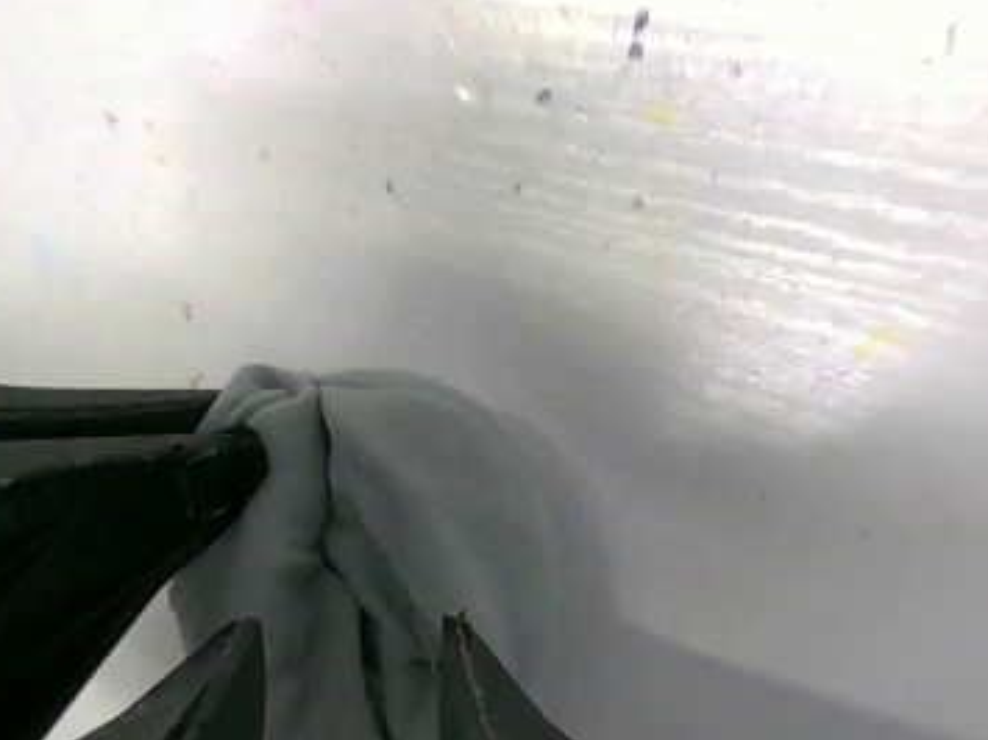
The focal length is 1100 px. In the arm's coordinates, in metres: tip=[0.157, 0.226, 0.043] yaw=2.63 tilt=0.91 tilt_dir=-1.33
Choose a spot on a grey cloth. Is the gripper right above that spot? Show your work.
Grey cloth: pixel (399, 516)
Going straight down, the gripper lands at: (463, 607)
Error right in the picture ≈ -0.013 m
Error up in the picture ≈ 0.012 m
Picture right, in the arm's axes = (cos(yaw), sin(yaw)) = (cos(2.63), sin(2.63)) = (-0.872, 0.490)
Picture up, in the arm's axes = (-sin(yaw), cos(yaw)) = (-0.490, -0.872)
Move = error right × picture right + error up × picture up = -0.013 × (-0.872, 0.490) + 0.012 × (-0.490, -0.872) = (0.005, -0.017) m
New position = tip + move = (0.157, 0.226) + (0.005, -0.017) = (0.162, 0.209) m
Length of the move = √(0.005² + (-0.017)²) = 0.018 m
Lined up (within 0.02 m)? 0.018 < 0.02, so yes
